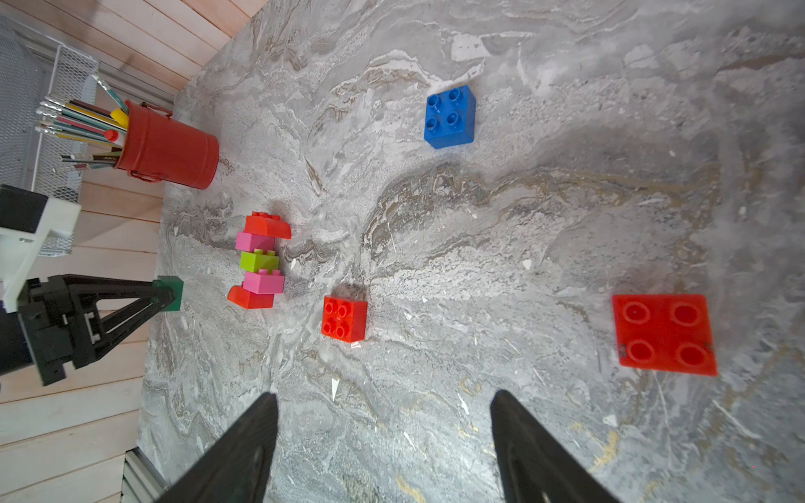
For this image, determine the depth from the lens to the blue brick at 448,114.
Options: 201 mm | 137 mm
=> 201 mm
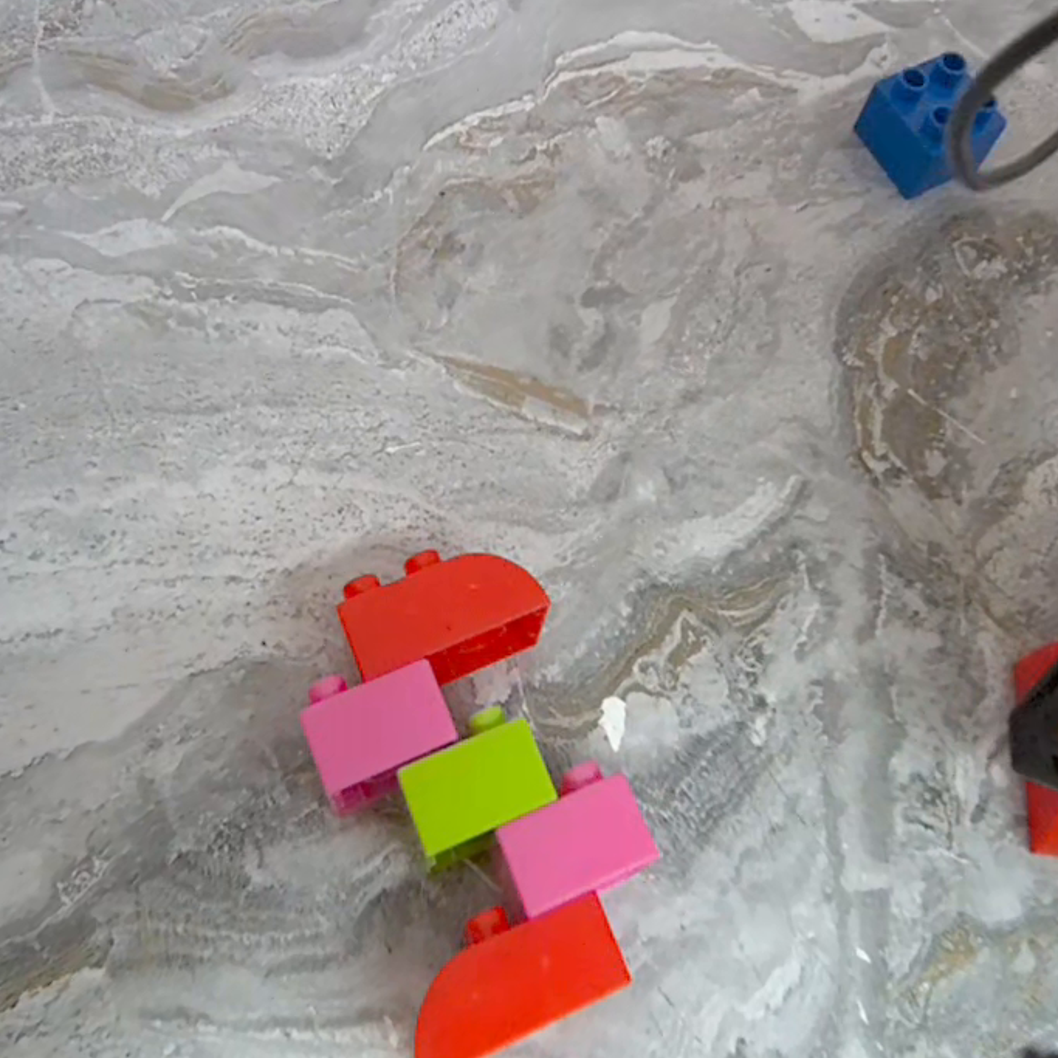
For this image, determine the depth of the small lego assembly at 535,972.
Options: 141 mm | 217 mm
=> 217 mm
